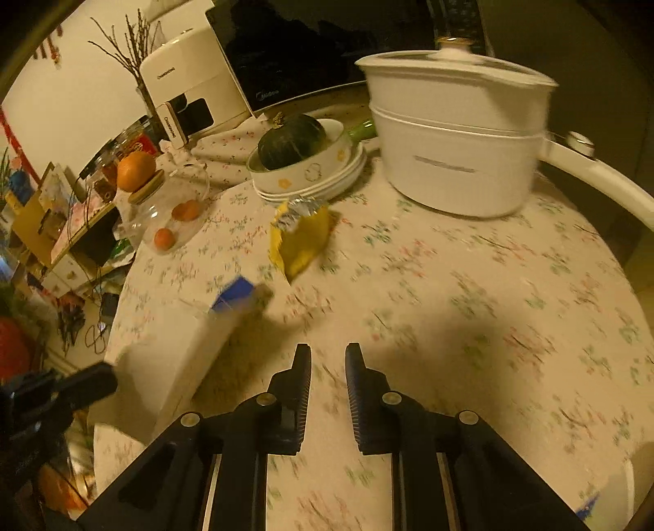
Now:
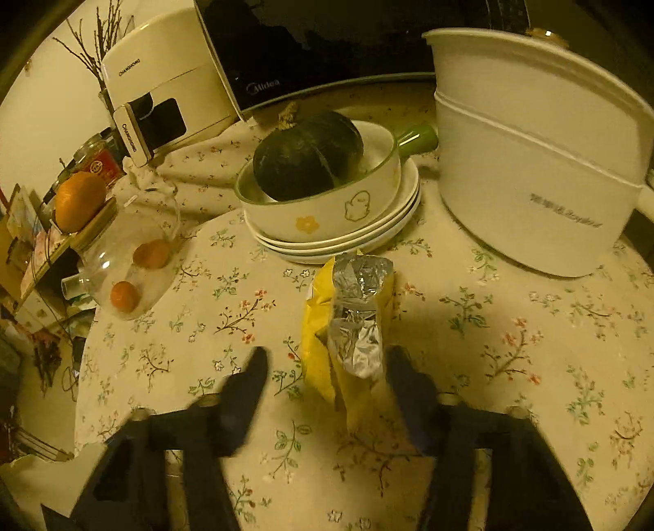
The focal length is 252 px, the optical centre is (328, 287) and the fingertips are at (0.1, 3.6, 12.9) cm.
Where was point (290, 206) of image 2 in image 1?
[273, 172]
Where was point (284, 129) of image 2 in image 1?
[276, 128]
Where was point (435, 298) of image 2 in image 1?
[359, 226]
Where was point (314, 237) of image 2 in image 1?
[288, 191]
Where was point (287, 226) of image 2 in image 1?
[273, 184]
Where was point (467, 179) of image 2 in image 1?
[389, 155]
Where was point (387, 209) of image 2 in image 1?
[333, 174]
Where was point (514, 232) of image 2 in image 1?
[416, 184]
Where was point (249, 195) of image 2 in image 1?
[255, 168]
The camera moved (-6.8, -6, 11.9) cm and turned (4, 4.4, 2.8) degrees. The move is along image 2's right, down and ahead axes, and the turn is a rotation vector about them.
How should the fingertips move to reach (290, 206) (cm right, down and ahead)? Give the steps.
In image 1: (273, 172)
Lens distortion: too large to triangulate
Depth: about 16.3 cm
Right of the camera: about -2.6 cm
Down from the camera: about -5.5 cm
From the fingertips = (right, down, depth) - fingertips = (-2.6, -5.5, 16.3) - (0.1, 3.6, 12.9) = (-2.7, -9.1, 3.4) cm
Would the fingertips close on that exact spot? no
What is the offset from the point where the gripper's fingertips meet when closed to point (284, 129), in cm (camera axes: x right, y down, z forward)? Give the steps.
In image 1: (276, 128)
Lens distortion: too large to triangulate
Depth: about 17.5 cm
Right of the camera: about -3.6 cm
Down from the camera: about -12.9 cm
From the fingertips = (right, down, depth) - fingertips = (-3.6, -12.9, 17.5) - (0.1, 3.6, 12.9) = (-3.7, -16.5, 4.6) cm
Would the fingertips close on that exact spot? no
